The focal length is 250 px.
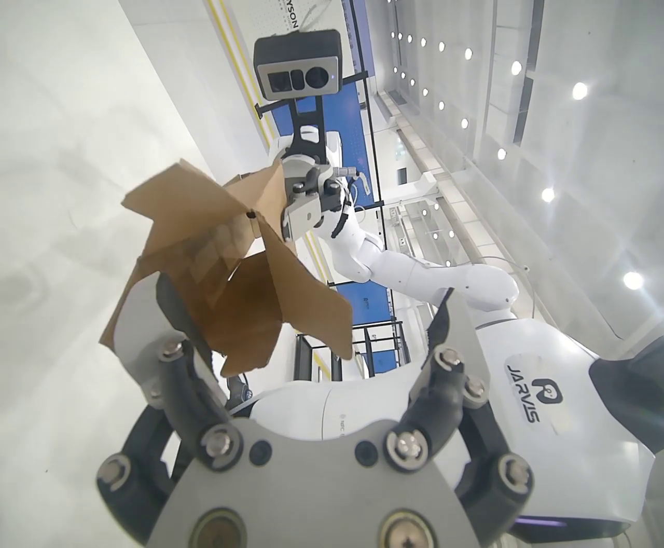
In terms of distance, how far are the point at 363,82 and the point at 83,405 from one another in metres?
3.175

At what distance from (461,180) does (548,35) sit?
2.728 metres

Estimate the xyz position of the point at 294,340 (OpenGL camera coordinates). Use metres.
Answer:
(-0.242, -0.654, -2.632)

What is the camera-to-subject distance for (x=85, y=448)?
0.800ft

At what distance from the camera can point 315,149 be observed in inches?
10.59

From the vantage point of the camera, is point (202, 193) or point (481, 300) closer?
point (202, 193)

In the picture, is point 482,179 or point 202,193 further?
point 482,179

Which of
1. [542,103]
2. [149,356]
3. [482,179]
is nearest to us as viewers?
[149,356]

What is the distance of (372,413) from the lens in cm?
41.7

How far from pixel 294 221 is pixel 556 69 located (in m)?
4.970

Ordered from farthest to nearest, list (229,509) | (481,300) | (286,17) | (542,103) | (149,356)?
(542,103) → (286,17) → (481,300) → (149,356) → (229,509)

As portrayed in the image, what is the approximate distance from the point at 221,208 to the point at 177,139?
50.0 cm

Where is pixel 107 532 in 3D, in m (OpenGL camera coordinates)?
(-0.234, -0.283, -0.238)

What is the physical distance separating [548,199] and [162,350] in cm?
519.5

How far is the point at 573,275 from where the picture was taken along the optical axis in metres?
3.489

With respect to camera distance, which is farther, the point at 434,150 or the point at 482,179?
the point at 434,150

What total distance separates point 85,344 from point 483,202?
611.1cm

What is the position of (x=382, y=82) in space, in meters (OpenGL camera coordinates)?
(1.622, 4.866, -5.953)

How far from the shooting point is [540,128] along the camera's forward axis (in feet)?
11.214

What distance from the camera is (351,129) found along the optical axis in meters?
2.790

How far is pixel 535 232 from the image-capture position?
396.8 centimetres

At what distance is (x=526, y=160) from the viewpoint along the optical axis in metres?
3.810

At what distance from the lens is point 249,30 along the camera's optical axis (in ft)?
7.100
